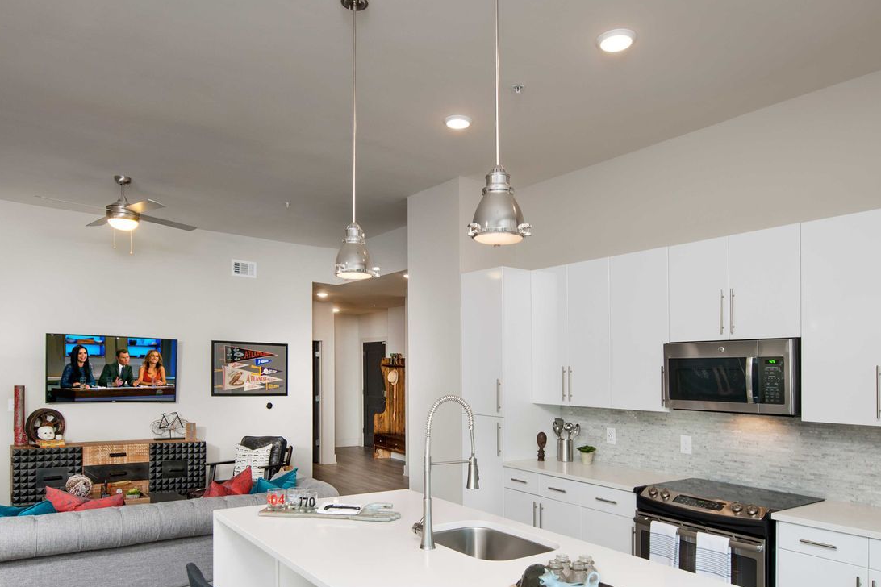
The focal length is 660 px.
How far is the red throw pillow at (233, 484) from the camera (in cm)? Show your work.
Edges: (203, 497), (253, 476)
Actual size ~ 35.3 cm
Size in pixels = sqrt((253 - 203)**2 + (497 - 476)**2) = 54 px
Distance from the camera = focal length * actual size / size in pixels = 660 * 35.3 / 54 = 431.4 cm
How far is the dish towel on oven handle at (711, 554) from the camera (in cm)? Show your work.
Edges: (696, 533), (729, 581)
Actual size ~ 29.7 cm
Size in pixels = sqrt((729 - 696)**2 + (581 - 533)**2) = 58 px
Distance from the camera = focal length * actual size / size in pixels = 660 * 29.7 / 58 = 338.0 cm
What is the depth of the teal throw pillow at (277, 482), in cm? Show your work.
Edges: (251, 488), (297, 477)
Actual size ~ 31.6 cm
Size in pixels = sqrt((297 - 251)**2 + (488 - 477)**2) = 47 px
Distance from the camera = focal length * actual size / size in pixels = 660 * 31.6 / 47 = 443.7 cm
